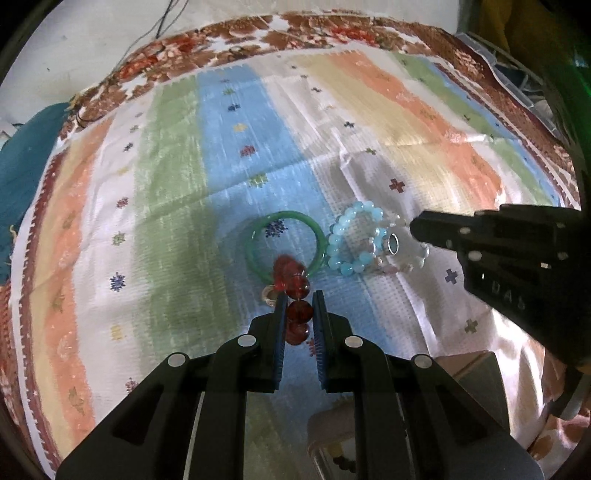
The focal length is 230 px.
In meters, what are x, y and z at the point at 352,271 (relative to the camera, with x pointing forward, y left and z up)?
(0.197, -0.047, -0.025)

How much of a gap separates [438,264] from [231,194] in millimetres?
227

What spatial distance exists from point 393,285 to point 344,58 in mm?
542

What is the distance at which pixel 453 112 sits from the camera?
338 millimetres

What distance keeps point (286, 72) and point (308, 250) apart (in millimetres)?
378

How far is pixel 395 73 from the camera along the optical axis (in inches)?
15.42

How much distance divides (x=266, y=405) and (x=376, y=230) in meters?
0.19

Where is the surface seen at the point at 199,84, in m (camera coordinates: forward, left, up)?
(0.349, 0.205, 0.327)

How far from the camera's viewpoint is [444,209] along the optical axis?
8.91 inches

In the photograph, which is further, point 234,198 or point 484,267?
point 234,198

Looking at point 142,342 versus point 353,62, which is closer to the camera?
point 142,342

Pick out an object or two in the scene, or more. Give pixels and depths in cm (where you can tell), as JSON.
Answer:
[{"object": "blue bracelet", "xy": [353, 239]}, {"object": "green bangle", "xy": [286, 242]}, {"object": "cloth", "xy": [177, 206], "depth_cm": 22.9}, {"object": "silver ring", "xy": [392, 243]}, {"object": "red bracelet", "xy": [294, 286]}]

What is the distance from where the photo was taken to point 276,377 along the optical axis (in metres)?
0.07

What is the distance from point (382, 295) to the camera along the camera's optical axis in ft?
0.62

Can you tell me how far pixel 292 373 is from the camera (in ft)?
0.53

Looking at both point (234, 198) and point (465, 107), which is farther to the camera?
point (465, 107)

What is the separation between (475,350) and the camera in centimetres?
15.4

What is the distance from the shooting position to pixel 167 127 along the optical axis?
28.9 centimetres
